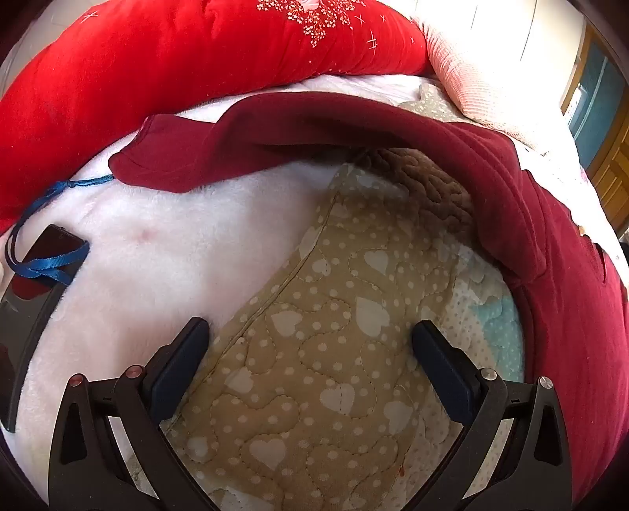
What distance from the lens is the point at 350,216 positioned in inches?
5.36

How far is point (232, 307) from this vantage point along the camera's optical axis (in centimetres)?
11.5

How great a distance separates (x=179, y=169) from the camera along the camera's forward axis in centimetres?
15.5

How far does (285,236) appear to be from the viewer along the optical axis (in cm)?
14.3

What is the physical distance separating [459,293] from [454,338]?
2.9cm

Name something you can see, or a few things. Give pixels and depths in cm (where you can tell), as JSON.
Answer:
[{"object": "white fleece blanket", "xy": [165, 244], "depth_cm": 13.2}, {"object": "bright red embroidered pillow", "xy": [177, 59]}, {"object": "tan heart-print quilt", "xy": [334, 354], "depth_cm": 9.4}]

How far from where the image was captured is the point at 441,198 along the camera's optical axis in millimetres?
167

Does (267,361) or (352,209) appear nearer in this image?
(267,361)

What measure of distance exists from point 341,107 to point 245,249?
91mm

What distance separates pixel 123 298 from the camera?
108 mm

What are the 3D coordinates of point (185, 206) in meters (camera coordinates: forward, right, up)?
(0.150, -0.087, 0.036)

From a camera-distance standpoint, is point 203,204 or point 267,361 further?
point 203,204

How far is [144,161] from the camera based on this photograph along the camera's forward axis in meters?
0.165

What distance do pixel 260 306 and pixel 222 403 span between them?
0.148 ft

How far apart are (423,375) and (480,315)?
0.193 feet

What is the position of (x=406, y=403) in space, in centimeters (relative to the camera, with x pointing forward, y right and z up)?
(8.6, 4.2, -6.3)

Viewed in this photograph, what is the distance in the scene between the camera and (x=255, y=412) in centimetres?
7.7

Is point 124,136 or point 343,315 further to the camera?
point 124,136
